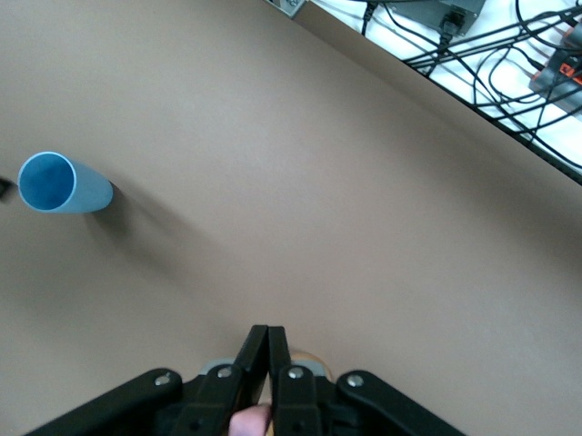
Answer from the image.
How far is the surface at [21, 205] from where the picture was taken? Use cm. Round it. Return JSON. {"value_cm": 55}
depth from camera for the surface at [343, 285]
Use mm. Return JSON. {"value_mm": 512}
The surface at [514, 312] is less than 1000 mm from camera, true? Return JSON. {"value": true}
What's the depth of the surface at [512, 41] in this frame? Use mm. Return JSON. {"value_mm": 516}
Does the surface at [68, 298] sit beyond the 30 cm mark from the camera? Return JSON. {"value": true}
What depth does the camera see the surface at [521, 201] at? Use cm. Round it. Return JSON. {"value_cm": 50}
